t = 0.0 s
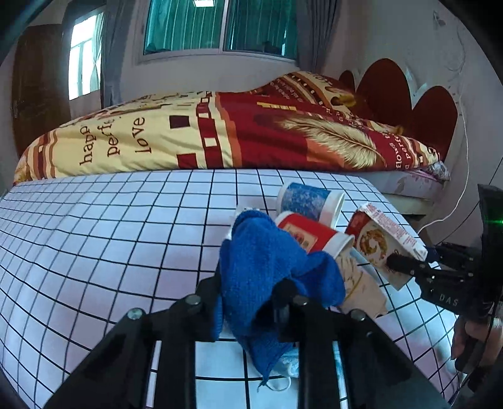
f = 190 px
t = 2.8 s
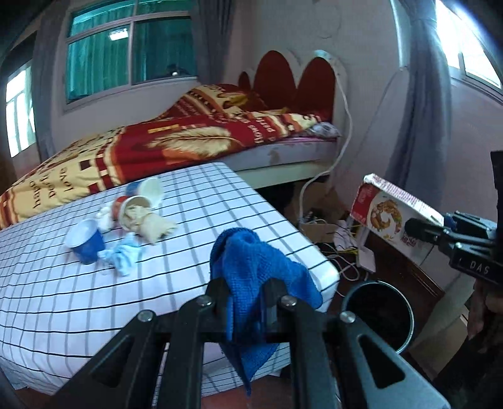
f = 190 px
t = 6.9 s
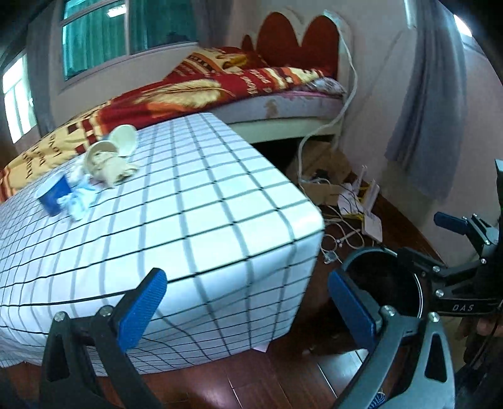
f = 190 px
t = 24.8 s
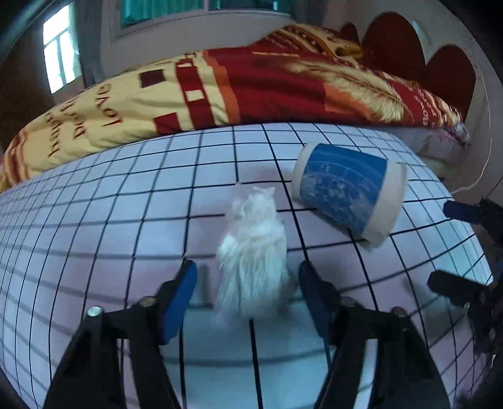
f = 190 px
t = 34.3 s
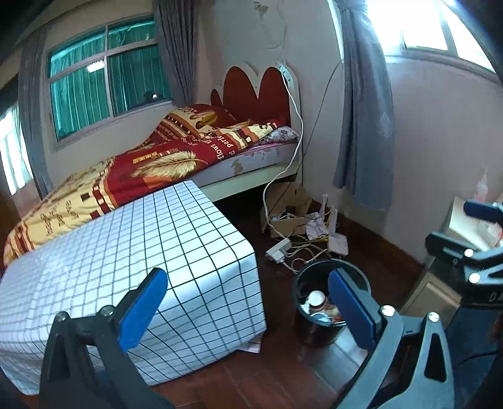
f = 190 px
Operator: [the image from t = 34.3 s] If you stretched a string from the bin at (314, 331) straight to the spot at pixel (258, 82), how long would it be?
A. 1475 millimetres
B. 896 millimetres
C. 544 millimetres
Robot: A. 1475 millimetres
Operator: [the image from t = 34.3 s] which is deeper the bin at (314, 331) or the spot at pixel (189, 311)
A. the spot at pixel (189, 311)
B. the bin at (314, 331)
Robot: B. the bin at (314, 331)
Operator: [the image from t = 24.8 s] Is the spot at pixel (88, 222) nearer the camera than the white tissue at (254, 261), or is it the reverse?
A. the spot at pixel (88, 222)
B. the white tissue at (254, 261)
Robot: B. the white tissue at (254, 261)
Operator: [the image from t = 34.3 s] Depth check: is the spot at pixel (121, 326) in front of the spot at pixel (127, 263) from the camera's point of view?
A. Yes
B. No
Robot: A. Yes
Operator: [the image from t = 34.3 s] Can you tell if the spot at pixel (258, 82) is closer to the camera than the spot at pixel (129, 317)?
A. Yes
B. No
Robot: B. No
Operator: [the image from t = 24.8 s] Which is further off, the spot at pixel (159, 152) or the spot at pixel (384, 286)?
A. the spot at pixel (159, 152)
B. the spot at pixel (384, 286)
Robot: A. the spot at pixel (159, 152)
